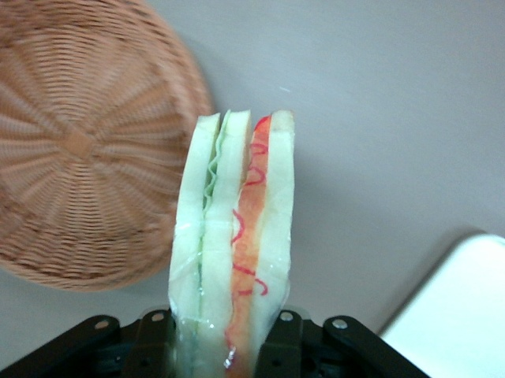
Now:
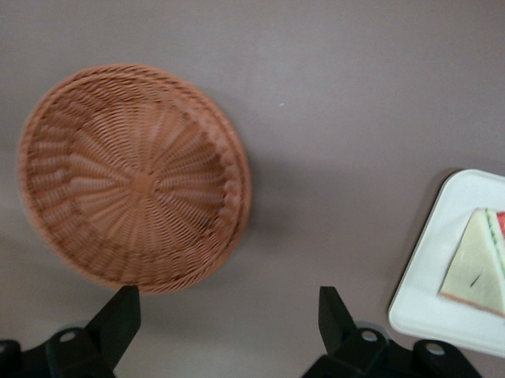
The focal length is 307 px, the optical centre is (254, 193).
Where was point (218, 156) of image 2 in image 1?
[185, 134]
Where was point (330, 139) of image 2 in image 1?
[334, 151]
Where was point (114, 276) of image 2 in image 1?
[11, 253]
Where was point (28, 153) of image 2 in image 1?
out of view
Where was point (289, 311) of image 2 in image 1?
hidden
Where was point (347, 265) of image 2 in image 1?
[313, 309]
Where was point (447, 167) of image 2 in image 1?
[466, 223]
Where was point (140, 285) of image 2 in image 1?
[42, 273]
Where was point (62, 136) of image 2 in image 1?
out of view
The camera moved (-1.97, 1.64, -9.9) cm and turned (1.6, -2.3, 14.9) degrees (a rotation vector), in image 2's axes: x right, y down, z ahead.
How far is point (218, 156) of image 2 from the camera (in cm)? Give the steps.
Match in image 1: (185, 134)
Lens distortion: small
With the camera's turn undone = (185, 134) rotated by (-1.6, 2.3, -14.9) degrees = (186, 161)
Disparity in x = 186 - 218 = -32 px
Pixels from centre = 186 - 254 = -68 px
Depth = (focal length · move right - pixels from centre · move ahead) / disparity = (307 · (-1.97) - (-68) · (-9.9)) / (-32) = (-604.79 - 673.2) / (-32) = -1277.99 / (-32) = 39.9 cm
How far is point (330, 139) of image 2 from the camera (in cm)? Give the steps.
Match in image 1: (334, 151)
Lens distortion: small
With the camera's turn undone = (334, 151) rotated by (-1.6, 2.3, -14.9) degrees = (334, 138)
Disparity in x = 334 - 330 = 4 px, too small to triangulate
Estimated depth ≈ 41.0 cm
